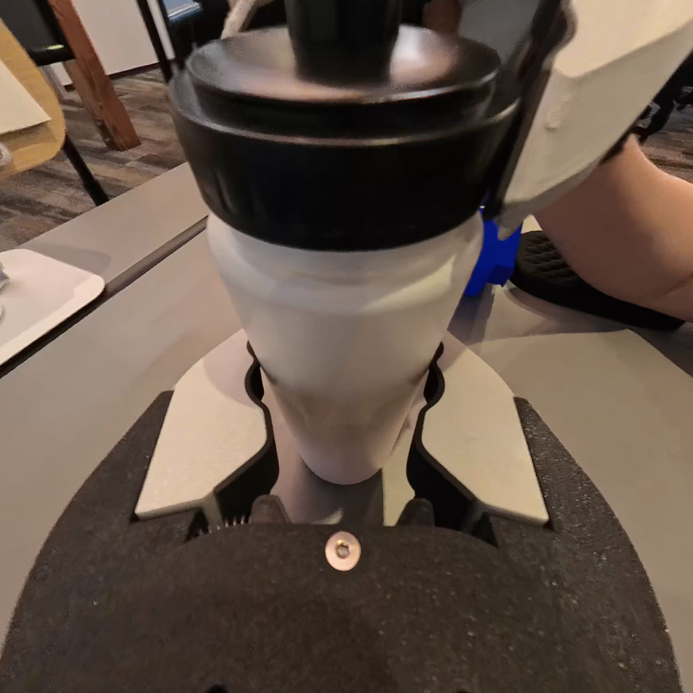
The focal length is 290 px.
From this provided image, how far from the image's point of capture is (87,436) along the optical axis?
0.221m

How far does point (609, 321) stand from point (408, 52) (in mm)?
378

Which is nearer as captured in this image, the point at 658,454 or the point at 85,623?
the point at 85,623

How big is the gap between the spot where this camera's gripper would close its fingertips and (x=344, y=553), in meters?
0.103

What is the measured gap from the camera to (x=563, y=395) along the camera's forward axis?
255 millimetres

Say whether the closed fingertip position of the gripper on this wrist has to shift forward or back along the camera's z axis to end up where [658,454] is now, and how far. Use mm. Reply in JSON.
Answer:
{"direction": "forward", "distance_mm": 81}

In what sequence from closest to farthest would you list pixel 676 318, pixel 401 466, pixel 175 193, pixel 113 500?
pixel 113 500
pixel 401 466
pixel 676 318
pixel 175 193

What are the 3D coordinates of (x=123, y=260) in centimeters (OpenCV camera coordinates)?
(-27.0, -10.4, 35.2)

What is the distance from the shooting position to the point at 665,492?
209mm

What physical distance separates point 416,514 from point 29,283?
45.5cm

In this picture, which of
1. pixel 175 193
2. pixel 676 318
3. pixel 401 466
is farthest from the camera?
pixel 175 193

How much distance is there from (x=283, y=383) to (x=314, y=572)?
0.187ft

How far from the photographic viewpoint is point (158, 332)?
0.285 metres

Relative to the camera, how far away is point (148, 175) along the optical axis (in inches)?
81.45

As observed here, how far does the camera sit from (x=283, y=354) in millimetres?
80

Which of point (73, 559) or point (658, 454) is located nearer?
point (73, 559)

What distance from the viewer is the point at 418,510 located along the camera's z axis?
5.9 centimetres

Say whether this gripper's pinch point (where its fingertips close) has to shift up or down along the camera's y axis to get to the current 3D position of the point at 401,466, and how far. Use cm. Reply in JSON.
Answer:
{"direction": "down", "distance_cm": 9.6}

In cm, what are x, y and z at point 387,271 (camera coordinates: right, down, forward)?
(0.8, -1.5, 5.7)

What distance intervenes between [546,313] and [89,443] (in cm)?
43.6

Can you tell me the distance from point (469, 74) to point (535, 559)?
0.082 m

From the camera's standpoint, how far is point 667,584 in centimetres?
17.7

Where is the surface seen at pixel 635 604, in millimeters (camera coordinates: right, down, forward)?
(47, 42, 47)

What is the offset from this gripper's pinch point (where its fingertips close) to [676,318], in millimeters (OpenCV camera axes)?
(336, -21, 151)

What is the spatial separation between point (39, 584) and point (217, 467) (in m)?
0.030

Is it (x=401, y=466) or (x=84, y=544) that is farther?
(x=401, y=466)

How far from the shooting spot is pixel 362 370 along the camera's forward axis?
0.079 meters
